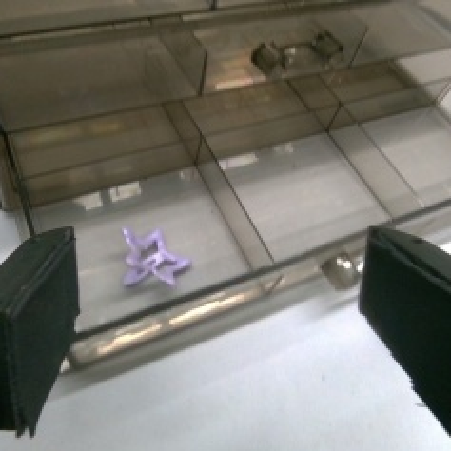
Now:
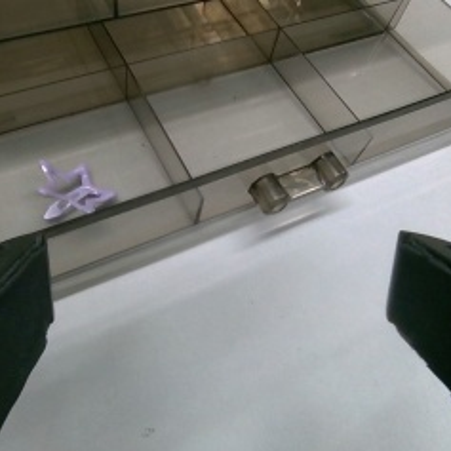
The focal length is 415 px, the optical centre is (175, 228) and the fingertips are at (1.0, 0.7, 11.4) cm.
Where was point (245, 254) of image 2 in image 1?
[314, 326]
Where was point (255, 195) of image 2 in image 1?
[327, 271]
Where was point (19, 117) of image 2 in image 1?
[96, 179]
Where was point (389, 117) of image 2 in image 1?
[449, 204]
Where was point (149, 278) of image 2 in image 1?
[224, 347]
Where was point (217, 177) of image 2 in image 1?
[297, 259]
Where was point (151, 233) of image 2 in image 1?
[228, 304]
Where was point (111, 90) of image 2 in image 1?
[181, 156]
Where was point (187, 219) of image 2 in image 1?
[260, 292]
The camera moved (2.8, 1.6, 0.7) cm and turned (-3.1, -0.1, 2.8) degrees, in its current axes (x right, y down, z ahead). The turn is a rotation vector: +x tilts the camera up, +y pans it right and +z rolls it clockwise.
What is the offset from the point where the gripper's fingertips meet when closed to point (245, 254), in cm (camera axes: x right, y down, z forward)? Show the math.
Match in image 1: (314, 326)
Lens distortion: small
With the camera's turn undone = (314, 326) rotated by (3.1, 0.1, -2.8) degrees = (317, 296)
Disparity in x = 317 - 245 = 72 px
Pixels from centre = 317 - 175 = 142 px
Depth = (focal length * move right - pixels from centre * move ahead) / disparity = (415 * 2.8 - 142 * 0.7) / 72 = (1162 - 99.4) / 72 = 1062.6 / 72 = 14.8 cm
Right of the camera = (x - centre x) * depth / focal length = (245 - 175) * 14.8 / 415 = 2.5 cm
Down from the camera = (y - centre y) * depth / focal length = (254 - 228) * 14.8 / 415 = 0.9 cm
From the fingertips = (right, down, depth) - fingertips = (2.5, 0.9, 14.8) - (1.0, 0.7, 11.4) = (1.5, 0.2, 3.4) cm
Would the fingertips close on that exact spot? no
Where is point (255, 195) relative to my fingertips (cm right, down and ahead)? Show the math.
Match in image 1: (327, 271)
Lens distortion: small
With the camera's turn undone = (327, 271) rotated by (3.1, 0.1, -2.8) degrees = (329, 241)
Disparity in x = 329 - 255 = 74 px
Pixels from centre = 329 - 175 = 154 px
Depth = (focal length * move right - pixels from centre * move ahead) / disparity = (415 * 2.8 - 154 * 0.7) / 74 = (1162 - 107.8) / 74 = 1054.2 / 74 = 14.2 cm
Right of the camera = (x - centre x) * depth / focal length = (255 - 175) * 14.2 / 415 = 2.7 cm
Down from the camera = (y - centre y) * depth / focal length = (195 - 228) * 14.2 / 415 = -1.1 cm
From the fingertips = (right, down, depth) - fingertips = (2.7, -1.1, 14.2) - (1.0, 0.7, 11.4) = (1.7, -1.8, 2.8) cm
Would the fingertips close on that exact spot? no
